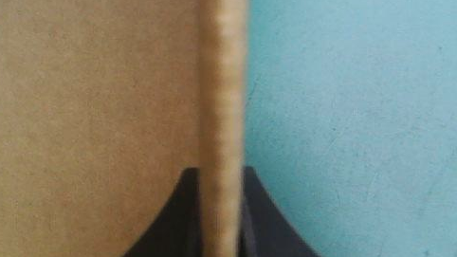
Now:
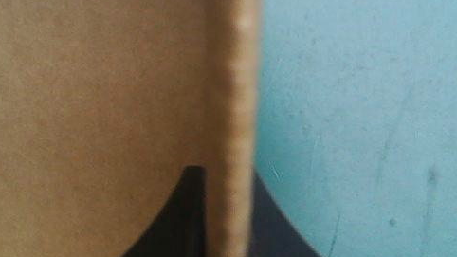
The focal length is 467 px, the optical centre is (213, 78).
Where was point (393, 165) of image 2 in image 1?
[433, 209]
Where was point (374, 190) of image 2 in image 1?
[415, 225]
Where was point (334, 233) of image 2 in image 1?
[376, 254]
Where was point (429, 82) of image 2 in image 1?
out of view
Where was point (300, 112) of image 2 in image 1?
[361, 154]
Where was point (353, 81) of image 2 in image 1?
[407, 137]
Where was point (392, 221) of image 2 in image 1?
[426, 253]
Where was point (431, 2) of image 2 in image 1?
out of view
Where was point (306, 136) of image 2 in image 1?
[364, 173]
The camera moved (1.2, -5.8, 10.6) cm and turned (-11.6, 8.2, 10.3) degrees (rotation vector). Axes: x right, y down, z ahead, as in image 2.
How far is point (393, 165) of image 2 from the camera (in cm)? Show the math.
Same point in image 1: (433, 209)
Lens distortion: small
Corrected for the turn = (433, 209) rotated by (11.6, -8.2, -10.3) degrees = (361, 75)
Shift in y = 75 - 165 = -90 px
Pixels from centre = 75 - 78 = -3 px
Depth = (focal length · move down - pixels from centre · move ahead) / shift = (467 · (-5.8) - (-3) · 10.6) / (-90) = (-2708.6 - (-31.8)) / (-90) = -2676.8 / (-90) = 29.7 cm
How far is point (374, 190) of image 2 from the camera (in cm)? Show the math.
Same point in image 1: (415, 225)
Lens distortion: small
Corrected for the turn = (415, 225) rotated by (11.6, -8.2, -10.3) degrees = (347, 93)
Shift in y = 93 - 190 = -97 px
Pixels from centre = 93 - 78 = 15 px
Depth = (focal length · move down - pixels from centre · move ahead) / shift = (467 · (-5.8) - 15 · 10.6) / (-97) = (-2708.6 - 159) / (-97) = -2867.6 / (-97) = 29.6 cm
